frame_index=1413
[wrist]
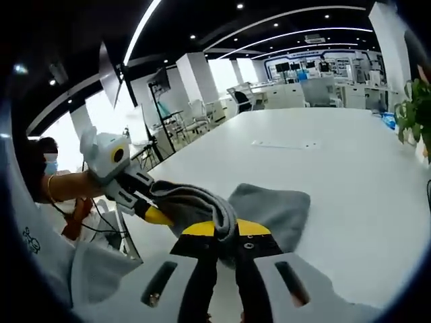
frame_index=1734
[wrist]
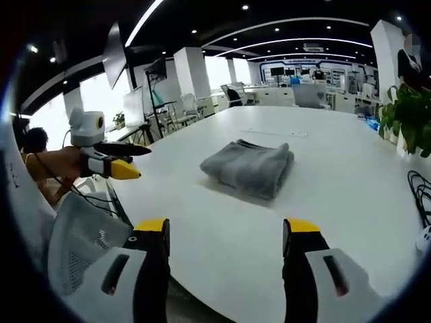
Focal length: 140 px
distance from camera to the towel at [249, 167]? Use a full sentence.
The picture puts the towel at [249, 167] at a depth of 29.8 cm.
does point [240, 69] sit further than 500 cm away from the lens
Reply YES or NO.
YES
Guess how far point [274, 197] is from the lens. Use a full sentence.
Relative to the camera, point [274, 197] sits at a depth of 27.0 cm.
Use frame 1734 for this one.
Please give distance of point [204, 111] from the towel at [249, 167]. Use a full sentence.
The estimated distance from the towel at [249, 167] to point [204, 111] is 425.4 cm.
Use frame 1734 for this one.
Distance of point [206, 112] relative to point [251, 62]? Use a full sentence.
A straight line from point [251, 62] to point [206, 112] would be 400.4 cm long.
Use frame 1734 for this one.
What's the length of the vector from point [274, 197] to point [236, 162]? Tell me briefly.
Between point [274, 197] and point [236, 162], the distance is 12.0 cm.
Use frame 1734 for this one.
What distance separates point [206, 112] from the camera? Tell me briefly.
The picture puts point [206, 112] at a depth of 438.5 cm.
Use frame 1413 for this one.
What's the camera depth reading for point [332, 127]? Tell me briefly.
The z-distance from the camera to point [332, 127] is 49.7 cm.
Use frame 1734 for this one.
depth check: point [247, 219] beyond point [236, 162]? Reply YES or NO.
NO
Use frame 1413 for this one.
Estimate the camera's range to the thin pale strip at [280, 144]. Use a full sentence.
The camera's distance to the thin pale strip at [280, 144] comes out to 53.0 cm.
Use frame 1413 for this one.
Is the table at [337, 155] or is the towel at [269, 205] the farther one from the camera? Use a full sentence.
Between the table at [337, 155] and the towel at [269, 205], the one lying at greater depth is the table.
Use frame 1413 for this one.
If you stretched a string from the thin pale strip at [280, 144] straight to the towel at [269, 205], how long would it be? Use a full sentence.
The thin pale strip at [280, 144] and the towel at [269, 205] sit about 30.5 cm from each other.
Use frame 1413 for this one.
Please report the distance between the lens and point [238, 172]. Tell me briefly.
The distance from the camera to point [238, 172] is 45.5 cm.
